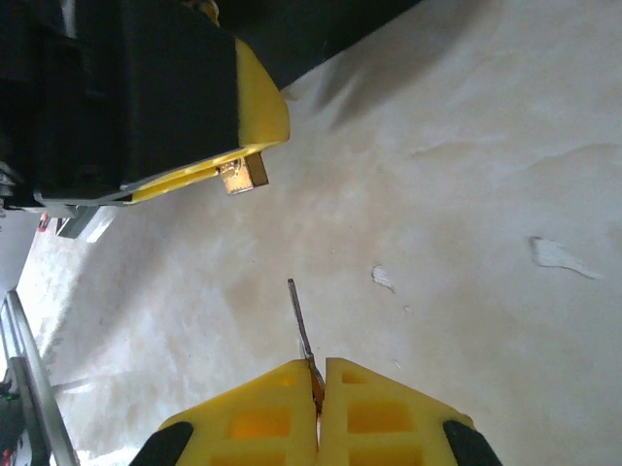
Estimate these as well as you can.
Relative to the camera, the point at (562, 268) sits at a depth of 9.6 cm.
Relative to the camera, the point at (183, 435) sits at a depth of 6.0 cm.
Relative to the camera, the point at (24, 240) sits at a depth of 61.7 cm.
Relative to the camera, the point at (241, 168) sits at a depth of 15.1 cm.
Relative to the camera, the point at (318, 321) sits at a depth of 14.7 cm.
Relative to the camera, the point at (126, 162) sits at a depth of 10.6 cm.
In camera coordinates, the point at (489, 259) has a depth of 10.9 cm.
Measured in 3D, the distance from the point at (562, 268) to the point at (489, 259) is 1.8 cm.
